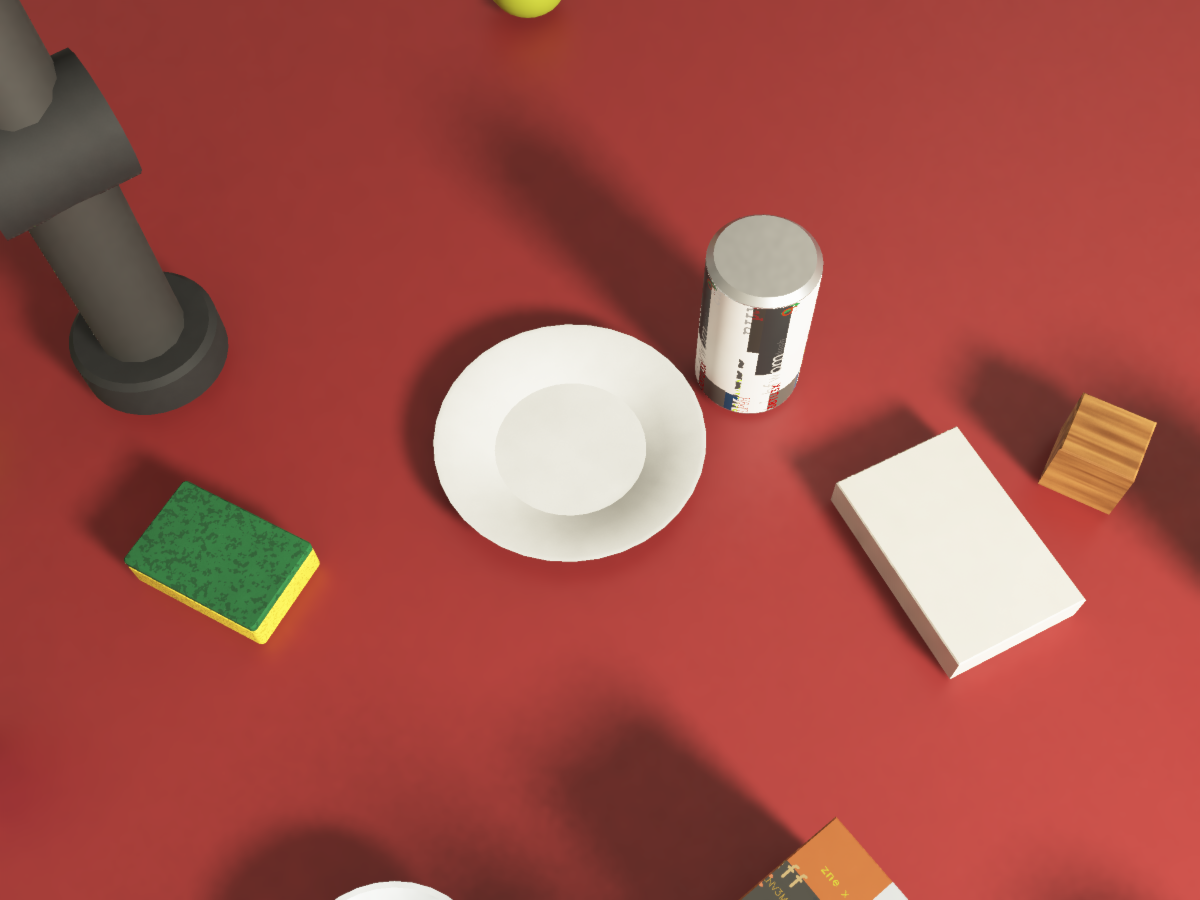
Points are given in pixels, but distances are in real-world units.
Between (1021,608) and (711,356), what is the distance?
229 millimetres

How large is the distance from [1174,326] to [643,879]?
1.629 feet

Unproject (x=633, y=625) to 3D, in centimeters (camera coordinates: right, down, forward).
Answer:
(1.9, 10.2, 73.7)

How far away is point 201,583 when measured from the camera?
72.3cm

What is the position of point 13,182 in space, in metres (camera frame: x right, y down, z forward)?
(-0.288, -0.132, 0.626)

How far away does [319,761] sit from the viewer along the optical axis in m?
0.700

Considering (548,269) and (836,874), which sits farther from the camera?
(548,269)

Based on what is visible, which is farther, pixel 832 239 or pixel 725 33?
pixel 725 33

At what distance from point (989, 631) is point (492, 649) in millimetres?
280

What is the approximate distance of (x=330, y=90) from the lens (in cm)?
94.5

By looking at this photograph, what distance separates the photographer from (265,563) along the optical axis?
2.391ft

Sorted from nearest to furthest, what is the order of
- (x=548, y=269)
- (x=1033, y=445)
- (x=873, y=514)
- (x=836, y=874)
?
(x=836, y=874)
(x=873, y=514)
(x=1033, y=445)
(x=548, y=269)

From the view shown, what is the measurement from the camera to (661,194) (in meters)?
0.893

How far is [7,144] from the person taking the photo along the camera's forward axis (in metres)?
0.621

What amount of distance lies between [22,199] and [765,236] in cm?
39.1

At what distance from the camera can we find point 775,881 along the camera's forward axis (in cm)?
59.2

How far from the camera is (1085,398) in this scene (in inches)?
29.77
